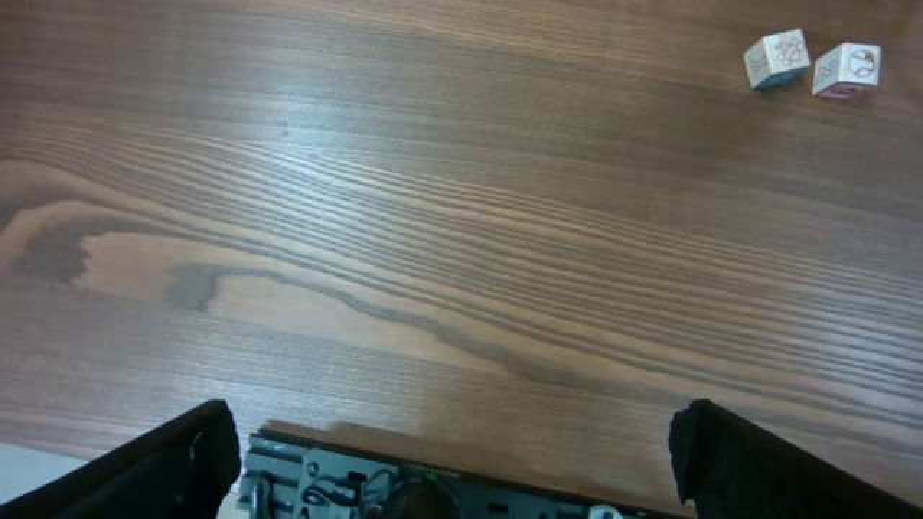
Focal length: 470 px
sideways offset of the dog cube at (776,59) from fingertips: Right: 0.244 m.
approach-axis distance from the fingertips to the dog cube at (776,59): 0.322 m.
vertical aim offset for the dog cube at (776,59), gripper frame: Up: 0.054 m.
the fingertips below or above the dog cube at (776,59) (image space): Below.
